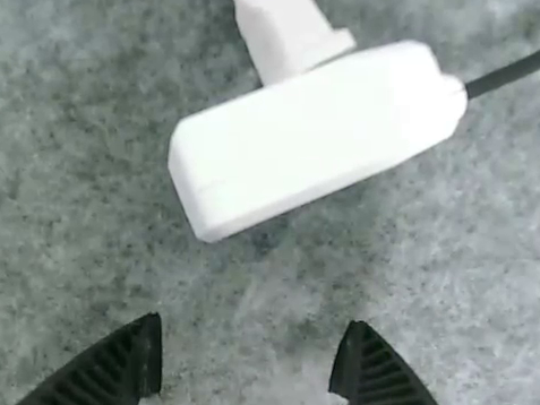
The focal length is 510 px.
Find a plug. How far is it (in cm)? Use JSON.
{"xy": [283, 18], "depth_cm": 9.5}
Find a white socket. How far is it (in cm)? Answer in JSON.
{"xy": [317, 131], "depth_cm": 8.6}
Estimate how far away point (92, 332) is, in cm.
13.0
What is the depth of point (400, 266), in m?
0.128
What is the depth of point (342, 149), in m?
0.086
